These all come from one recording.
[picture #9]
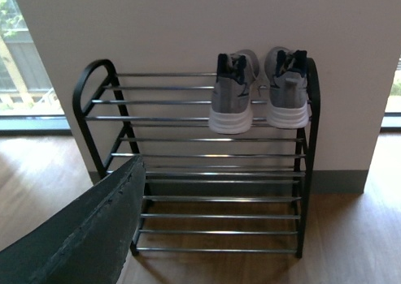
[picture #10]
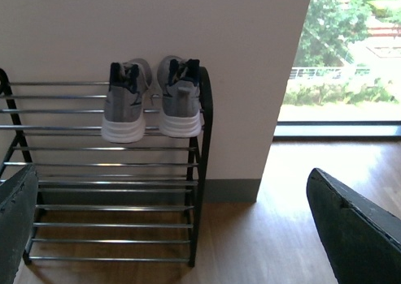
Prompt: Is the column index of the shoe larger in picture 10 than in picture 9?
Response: no

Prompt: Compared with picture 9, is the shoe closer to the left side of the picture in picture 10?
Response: yes

